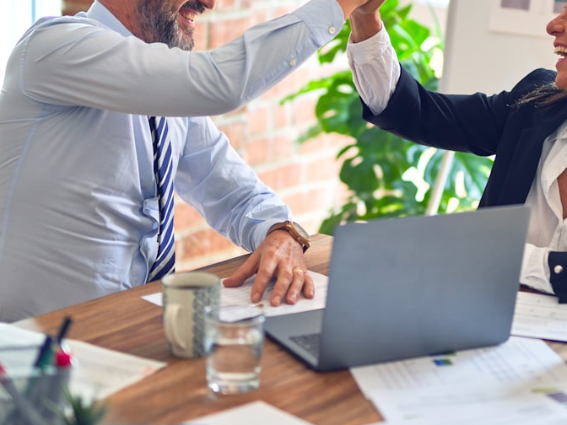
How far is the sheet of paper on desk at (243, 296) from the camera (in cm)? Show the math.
Opposite edges: (147, 301), (328, 279)
True size across the view: about 27.3 cm
Apparent size = sqrt((328 - 147)^2 + (301 - 279)^2) = 182 px
Focal length: about 1130 px
Depth = focal length * true size / apparent size = 1130 * 27.3 / 182 = 169.5 cm
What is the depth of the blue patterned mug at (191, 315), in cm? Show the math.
Opposite edges: (191, 271), (191, 358)
True size across the view: about 11.1 cm
Apparent size = 358 - 271 = 87 px
Depth = focal length * true size / apparent size = 1130 * 11.1 / 87 = 144.2 cm
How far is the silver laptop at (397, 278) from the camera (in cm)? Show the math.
Opposite edges: (268, 317), (519, 286)
True size across the view: about 32.2 cm
Apparent size = sqrt((519 - 268)^2 + (317 - 286)^2) = 253 px
Depth = focal length * true size / apparent size = 1130 * 32.2 / 253 = 143.8 cm
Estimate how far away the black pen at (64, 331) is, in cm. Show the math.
Opposite edges: (69, 315), (57, 344)
True size across the view: about 3.7 cm
Apparent size = sqrt((69 - 57)^2 + (344 - 315)^2) = 31 px
Depth = focal length * true size / apparent size = 1130 * 3.7 / 31 = 134.9 cm
